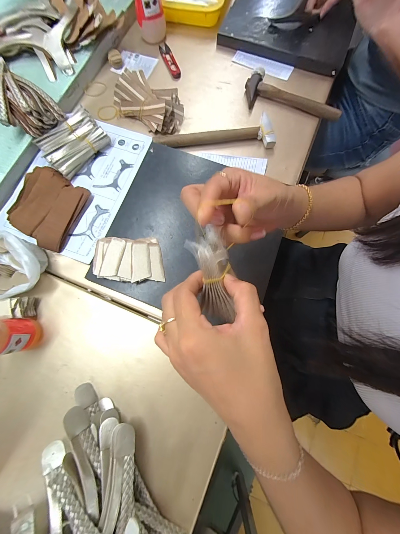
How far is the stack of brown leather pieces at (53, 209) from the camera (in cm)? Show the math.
Endpoints: (60, 173), (26, 235)
Actual span ≈ 13.6 cm
Apparent span = sqrt((60 - 26)^2 + (235 - 173)^2) = 71 px
Focal length ≈ 200 px
Distance from the camera = focal length * actual span / apparent span = 200 * 13.6 / 71 = 38.3 cm
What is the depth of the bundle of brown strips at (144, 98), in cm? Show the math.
Endpoints: (115, 85), (183, 120)
Actual span ≈ 16.3 cm
Apparent span = sqrt((183 - 115)^2 + (120 - 85)^2) = 76 px
Distance from the camera = focal length * actual span / apparent span = 200 * 16.3 / 76 = 42.9 cm
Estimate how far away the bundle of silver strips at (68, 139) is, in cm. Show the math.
Endpoints: (48, 163), (96, 121)
Actual span ≈ 13.2 cm
Apparent span = sqrt((96 - 48)^2 + (163 - 121)^2) = 64 px
Distance from the camera = focal length * actual span / apparent span = 200 * 13.2 / 64 = 41.2 cm
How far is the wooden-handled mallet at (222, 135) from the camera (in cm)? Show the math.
Endpoints: (156, 143), (269, 119)
Actual span ≈ 24.5 cm
Apparent span = sqrt((269 - 156)^2 + (143 - 119)^2) = 116 px
Distance from the camera = focal length * actual span / apparent span = 200 * 24.5 / 116 = 42.2 cm
